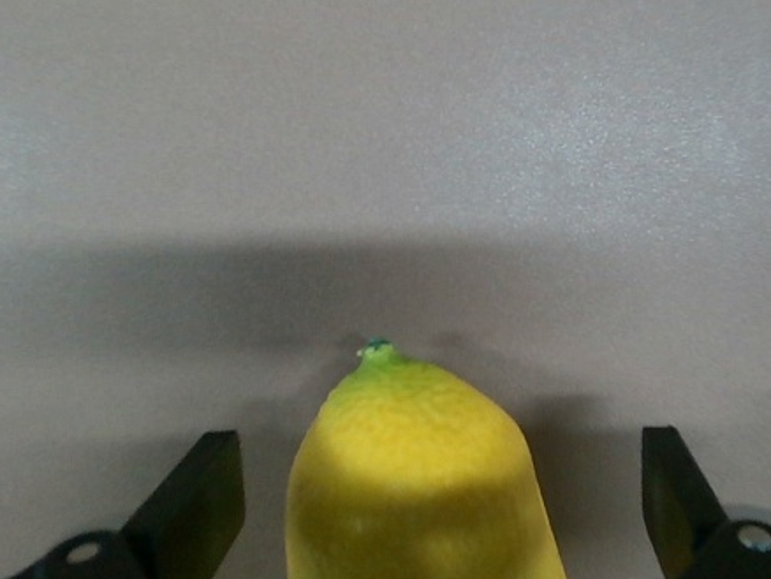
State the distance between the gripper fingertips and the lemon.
3 cm
